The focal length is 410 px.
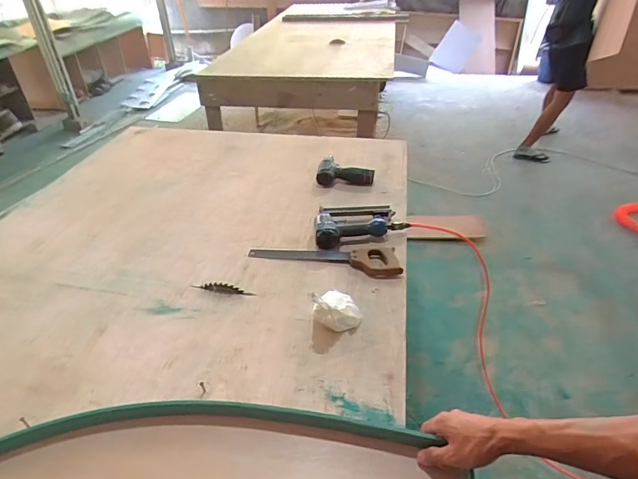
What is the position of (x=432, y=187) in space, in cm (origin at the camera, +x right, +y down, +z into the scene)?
(74.0, -34.2, 274.0)

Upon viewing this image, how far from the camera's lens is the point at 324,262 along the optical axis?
102.6 cm

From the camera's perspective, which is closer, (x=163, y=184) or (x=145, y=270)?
(x=145, y=270)

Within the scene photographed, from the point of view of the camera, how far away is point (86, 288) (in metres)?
0.96

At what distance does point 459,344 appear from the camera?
176.6 cm

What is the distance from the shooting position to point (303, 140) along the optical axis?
1.54 m

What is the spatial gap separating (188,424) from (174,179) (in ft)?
3.26

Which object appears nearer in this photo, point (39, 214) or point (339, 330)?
point (339, 330)

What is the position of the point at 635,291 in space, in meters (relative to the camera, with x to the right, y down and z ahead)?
(1.441, 0.236, 1.953)

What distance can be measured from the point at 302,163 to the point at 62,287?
86.4 cm

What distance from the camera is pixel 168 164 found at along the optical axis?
1.53m

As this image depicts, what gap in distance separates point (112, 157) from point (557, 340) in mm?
1941

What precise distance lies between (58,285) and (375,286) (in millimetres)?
763

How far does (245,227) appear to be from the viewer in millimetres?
1158

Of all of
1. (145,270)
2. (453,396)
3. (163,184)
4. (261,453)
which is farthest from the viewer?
(453,396)

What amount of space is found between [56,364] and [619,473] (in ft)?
2.96

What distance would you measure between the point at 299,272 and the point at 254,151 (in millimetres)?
704

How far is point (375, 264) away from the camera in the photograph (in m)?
0.99

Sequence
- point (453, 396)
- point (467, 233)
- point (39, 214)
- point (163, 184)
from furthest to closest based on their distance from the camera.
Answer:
point (467, 233) → point (453, 396) → point (163, 184) → point (39, 214)

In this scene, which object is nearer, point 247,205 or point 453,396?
point 247,205

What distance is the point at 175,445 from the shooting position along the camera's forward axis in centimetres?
62.9

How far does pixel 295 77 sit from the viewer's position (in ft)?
7.34

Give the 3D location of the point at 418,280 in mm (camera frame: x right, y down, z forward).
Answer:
(486, 201, 2053)
